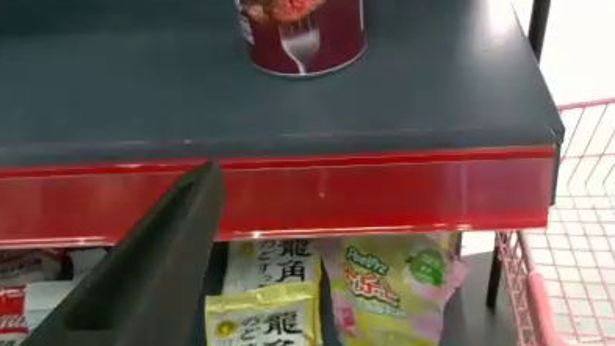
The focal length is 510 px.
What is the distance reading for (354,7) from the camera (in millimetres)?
246

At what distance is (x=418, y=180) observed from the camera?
0.21 meters

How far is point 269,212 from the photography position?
0.23m

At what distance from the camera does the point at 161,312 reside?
92mm

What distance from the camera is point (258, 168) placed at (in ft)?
0.73

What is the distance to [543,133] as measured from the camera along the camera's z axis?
20.4 centimetres

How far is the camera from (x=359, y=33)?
25.8cm
